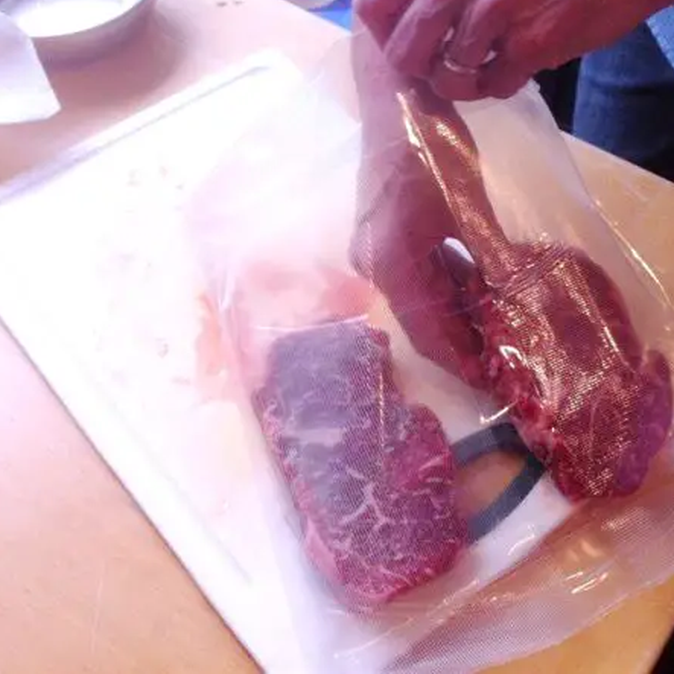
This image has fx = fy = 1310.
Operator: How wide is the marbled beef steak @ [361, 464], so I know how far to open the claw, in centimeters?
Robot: About 9 cm.
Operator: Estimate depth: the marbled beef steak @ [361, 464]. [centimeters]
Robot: About 74 cm.
